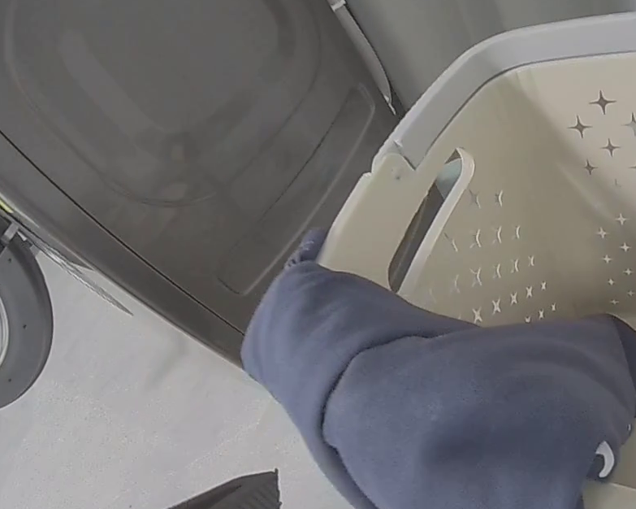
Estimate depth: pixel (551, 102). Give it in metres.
0.259 meters.
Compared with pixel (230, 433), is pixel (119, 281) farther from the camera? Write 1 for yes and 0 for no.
0
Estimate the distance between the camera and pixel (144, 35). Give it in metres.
0.351 meters.
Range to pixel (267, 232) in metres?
0.454 meters.
